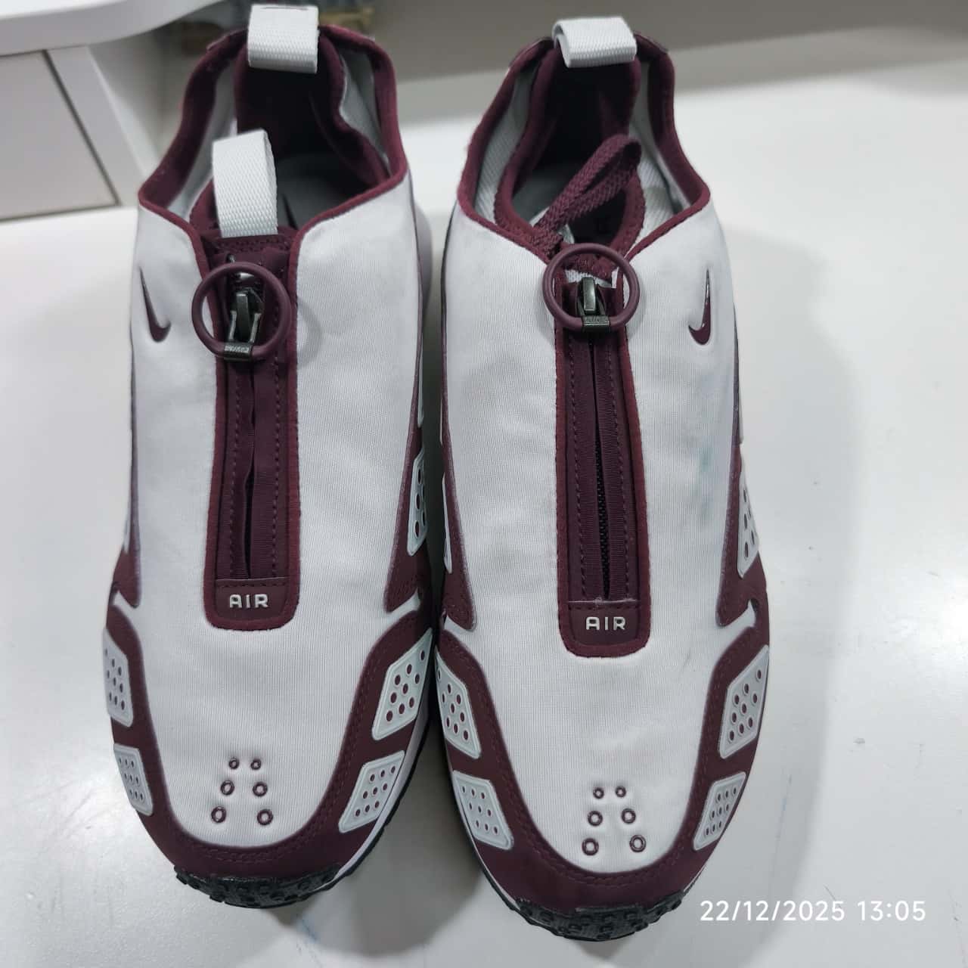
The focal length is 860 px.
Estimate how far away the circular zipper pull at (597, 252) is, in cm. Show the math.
Edge pixels: (541, 287), (640, 287)
Actual span: about 3.0 cm
Span in pixels = 640 - 541 = 99 px
Depth = focal length * actual span / span in pixels = 860 * 3.0 / 99 = 26.1 cm
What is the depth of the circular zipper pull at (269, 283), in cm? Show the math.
Edge pixels: (191, 311), (292, 311)
Actual span: about 3.0 cm
Span in pixels = 292 - 191 = 101 px
Depth = focal length * actual span / span in pixels = 860 * 3.0 / 101 = 25.5 cm
